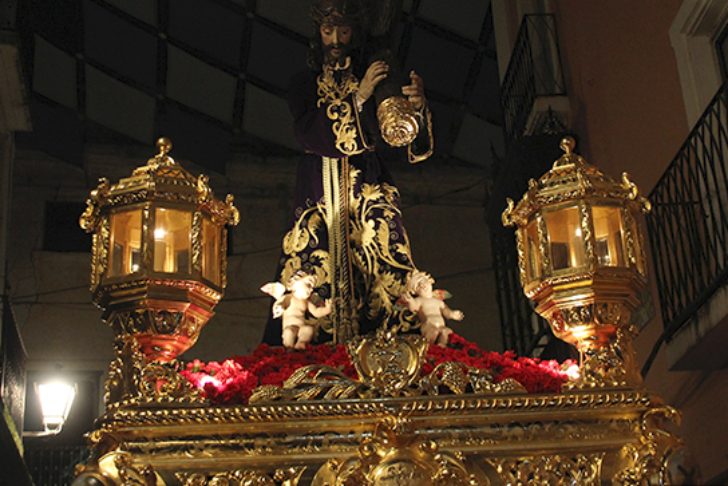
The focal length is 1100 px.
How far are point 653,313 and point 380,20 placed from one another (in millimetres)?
2571

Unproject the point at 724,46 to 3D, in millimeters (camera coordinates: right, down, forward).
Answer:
(1789, -976, 5368)

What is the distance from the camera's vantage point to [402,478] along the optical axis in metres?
2.88

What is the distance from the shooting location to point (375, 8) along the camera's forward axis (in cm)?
417

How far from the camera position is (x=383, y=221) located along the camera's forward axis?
13.0 feet

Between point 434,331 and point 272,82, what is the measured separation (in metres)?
6.63

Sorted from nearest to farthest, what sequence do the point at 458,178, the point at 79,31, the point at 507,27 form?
1. the point at 507,27
2. the point at 79,31
3. the point at 458,178

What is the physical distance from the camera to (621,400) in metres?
3.03

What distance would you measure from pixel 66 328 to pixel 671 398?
7.02m

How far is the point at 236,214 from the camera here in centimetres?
360

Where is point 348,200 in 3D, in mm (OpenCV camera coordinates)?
(-55, -154, 3957)

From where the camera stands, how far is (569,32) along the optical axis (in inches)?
279

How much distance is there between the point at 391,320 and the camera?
146 inches

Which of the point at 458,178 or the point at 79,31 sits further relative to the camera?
the point at 458,178

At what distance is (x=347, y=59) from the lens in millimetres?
4081

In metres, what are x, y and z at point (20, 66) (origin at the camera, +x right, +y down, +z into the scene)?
(-2.61, -1.35, 8.48)

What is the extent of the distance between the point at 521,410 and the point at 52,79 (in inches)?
334

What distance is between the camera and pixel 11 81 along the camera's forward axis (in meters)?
8.59

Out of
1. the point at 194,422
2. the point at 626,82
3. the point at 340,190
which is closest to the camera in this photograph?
the point at 194,422

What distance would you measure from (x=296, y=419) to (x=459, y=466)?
456 millimetres

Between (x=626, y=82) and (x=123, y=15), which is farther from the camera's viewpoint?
(x=123, y=15)

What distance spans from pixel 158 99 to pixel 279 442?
788cm

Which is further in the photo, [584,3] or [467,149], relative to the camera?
[467,149]
